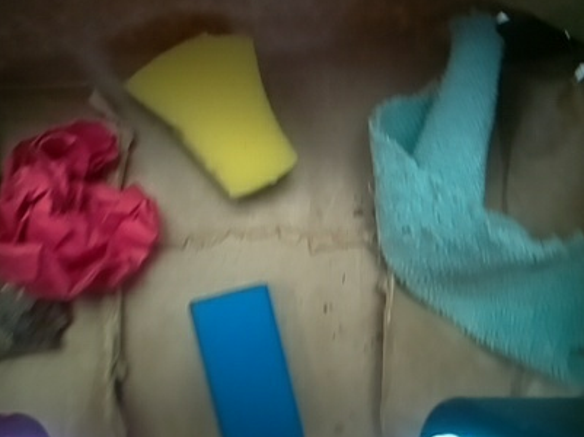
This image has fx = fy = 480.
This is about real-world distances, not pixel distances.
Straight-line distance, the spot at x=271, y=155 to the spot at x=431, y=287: 2.9 inches.
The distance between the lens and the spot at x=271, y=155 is 6.7 inches.
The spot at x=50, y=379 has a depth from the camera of 6.5 inches.
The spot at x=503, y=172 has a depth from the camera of 7.8 inches.
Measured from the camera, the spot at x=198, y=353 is 7.1 inches away.
